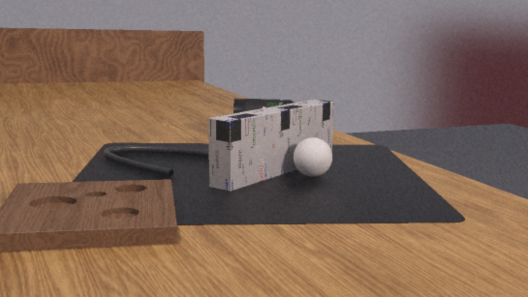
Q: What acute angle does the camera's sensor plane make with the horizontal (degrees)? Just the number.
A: 78
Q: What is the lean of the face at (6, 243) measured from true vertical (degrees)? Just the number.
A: 0
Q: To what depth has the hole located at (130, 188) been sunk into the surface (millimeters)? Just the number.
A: 6
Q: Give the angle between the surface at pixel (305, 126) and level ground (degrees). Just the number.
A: 90
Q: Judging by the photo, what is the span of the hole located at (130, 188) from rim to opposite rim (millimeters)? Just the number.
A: 26
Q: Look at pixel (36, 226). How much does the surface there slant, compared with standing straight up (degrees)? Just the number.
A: 89
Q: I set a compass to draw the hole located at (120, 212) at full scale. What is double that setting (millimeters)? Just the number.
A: 28
